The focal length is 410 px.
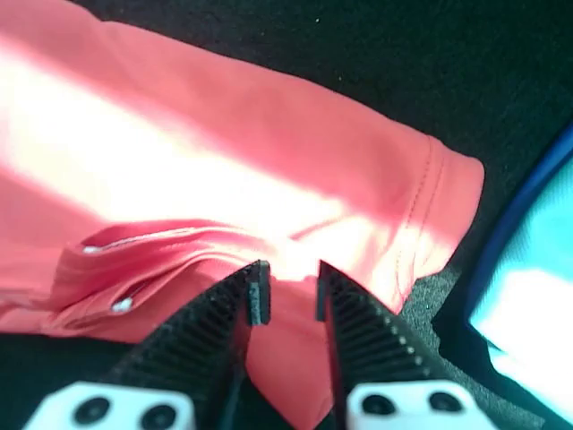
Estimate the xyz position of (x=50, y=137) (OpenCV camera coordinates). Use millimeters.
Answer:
(-99, -31, 174)

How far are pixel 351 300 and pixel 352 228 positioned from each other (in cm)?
6.9

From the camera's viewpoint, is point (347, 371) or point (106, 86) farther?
point (106, 86)

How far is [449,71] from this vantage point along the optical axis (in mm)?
181

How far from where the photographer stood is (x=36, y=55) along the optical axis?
6.74 inches

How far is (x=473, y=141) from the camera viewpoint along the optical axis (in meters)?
0.186

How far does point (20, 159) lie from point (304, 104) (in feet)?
0.408

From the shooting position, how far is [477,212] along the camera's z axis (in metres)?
0.196

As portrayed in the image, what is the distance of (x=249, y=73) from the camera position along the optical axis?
0.592 ft

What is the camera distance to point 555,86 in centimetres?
18.3

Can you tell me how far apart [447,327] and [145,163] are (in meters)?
0.171

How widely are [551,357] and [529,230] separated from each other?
5.1 cm

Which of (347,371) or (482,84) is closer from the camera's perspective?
(347,371)

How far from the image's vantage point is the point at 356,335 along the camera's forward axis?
0.097 m

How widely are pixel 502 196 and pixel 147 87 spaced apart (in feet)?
0.563

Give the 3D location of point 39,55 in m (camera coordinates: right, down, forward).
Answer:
(-0.102, -0.065, 0.171)

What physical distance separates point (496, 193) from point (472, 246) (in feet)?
0.093

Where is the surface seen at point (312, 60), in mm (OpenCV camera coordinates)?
(13, -66, 180)

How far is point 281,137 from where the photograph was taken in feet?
0.589

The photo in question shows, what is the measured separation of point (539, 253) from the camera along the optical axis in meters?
0.168

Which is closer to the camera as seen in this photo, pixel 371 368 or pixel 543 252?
pixel 371 368
